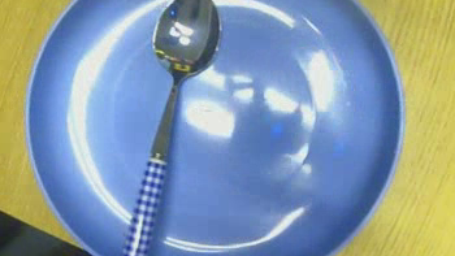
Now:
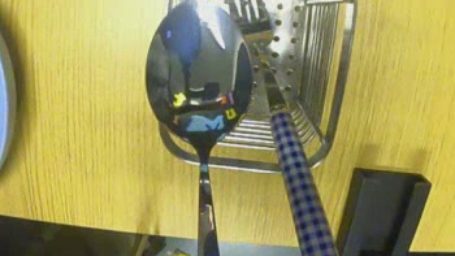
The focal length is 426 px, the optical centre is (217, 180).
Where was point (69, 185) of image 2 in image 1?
out of view
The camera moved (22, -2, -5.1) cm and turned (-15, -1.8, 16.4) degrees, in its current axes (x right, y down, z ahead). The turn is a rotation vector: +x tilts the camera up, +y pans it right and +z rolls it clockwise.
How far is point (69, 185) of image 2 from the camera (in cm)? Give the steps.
In image 1: out of view, so can't triangulate
Depth by eye ≈ 30.4 cm
